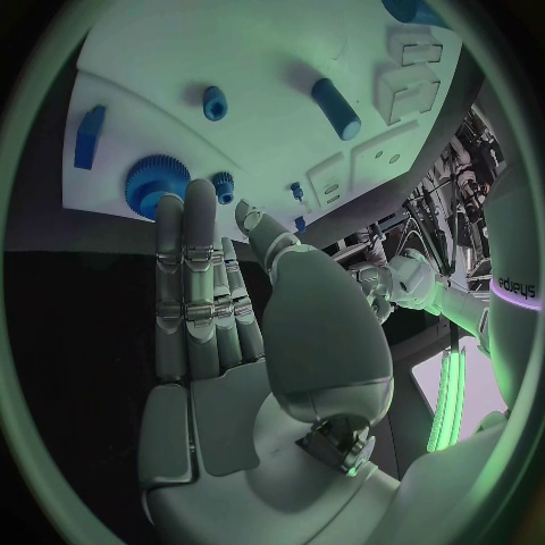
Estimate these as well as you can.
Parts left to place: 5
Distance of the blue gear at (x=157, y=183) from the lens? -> The z-distance from the camera to the blue gear at (x=157, y=183) is 96mm.
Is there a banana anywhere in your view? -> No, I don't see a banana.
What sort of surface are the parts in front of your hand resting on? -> They are on a pale, light-coloured board or tabletop.
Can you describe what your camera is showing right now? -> My grey robotic hand is reaching towards a pale surface holding several blue parts, including a toothed gear, with another robotic hand and some clutter off to the right.
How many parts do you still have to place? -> I have 5 parts left to place.
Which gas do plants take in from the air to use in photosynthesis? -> Carbon dioxide
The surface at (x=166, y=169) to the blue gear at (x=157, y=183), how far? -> Straight-line distance, the surface at (x=166, y=169) to the blue gear at (x=157, y=183): 12mm.
